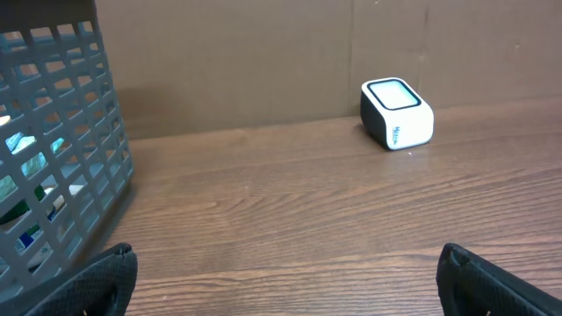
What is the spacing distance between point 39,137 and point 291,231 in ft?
0.861

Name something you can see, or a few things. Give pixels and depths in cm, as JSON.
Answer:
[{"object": "plain brown wall", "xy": [246, 61], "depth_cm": 55.9}]

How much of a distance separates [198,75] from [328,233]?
1.353ft

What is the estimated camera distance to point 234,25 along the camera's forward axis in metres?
0.527

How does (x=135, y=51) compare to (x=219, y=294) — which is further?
(x=135, y=51)

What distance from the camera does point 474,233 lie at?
1.020ft

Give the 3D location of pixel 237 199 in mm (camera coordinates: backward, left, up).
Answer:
(-404, 63, -58)

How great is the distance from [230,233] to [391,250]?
0.607ft

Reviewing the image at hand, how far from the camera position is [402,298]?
0.257m

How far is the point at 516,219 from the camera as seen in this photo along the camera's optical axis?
1.057ft

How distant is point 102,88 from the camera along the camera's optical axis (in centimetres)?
35.6

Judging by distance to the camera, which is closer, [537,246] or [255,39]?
[537,246]

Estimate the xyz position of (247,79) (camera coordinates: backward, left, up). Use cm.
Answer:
(-57.6, 7.1, 16.1)

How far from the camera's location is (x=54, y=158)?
25.4cm

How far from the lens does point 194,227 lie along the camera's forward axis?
0.362 m

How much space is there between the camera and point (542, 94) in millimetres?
612

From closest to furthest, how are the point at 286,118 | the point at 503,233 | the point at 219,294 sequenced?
the point at 219,294 → the point at 503,233 → the point at 286,118

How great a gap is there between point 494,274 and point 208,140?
55.6 cm
